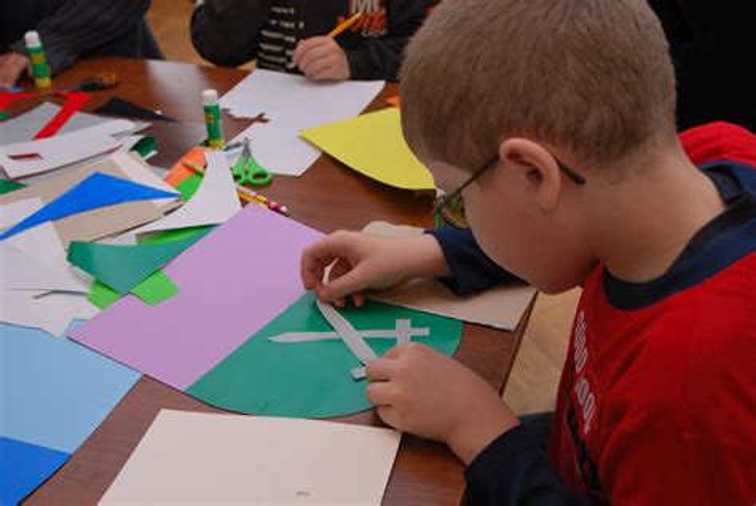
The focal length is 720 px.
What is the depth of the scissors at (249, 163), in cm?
103.9
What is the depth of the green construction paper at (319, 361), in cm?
70.2
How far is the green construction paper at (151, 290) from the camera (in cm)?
81.1
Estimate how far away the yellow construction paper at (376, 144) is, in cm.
108.8
